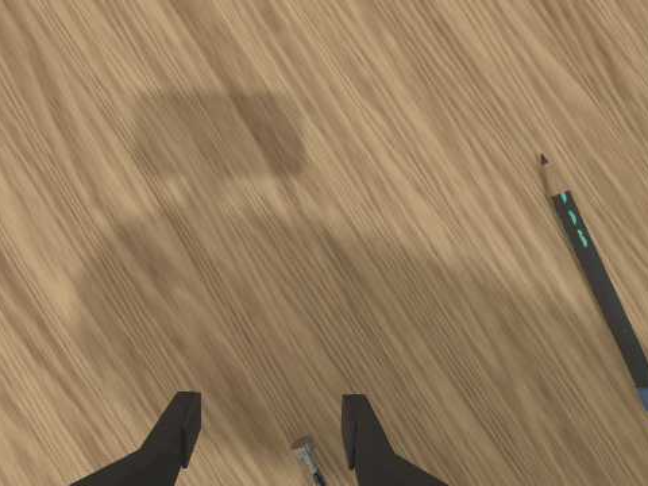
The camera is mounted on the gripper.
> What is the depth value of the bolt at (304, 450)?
approx. 16.4 cm
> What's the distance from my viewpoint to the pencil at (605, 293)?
approx. 18.1 cm
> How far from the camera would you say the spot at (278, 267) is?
approx. 17.6 cm
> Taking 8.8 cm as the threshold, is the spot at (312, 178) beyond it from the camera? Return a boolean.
true
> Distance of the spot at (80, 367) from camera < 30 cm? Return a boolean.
true
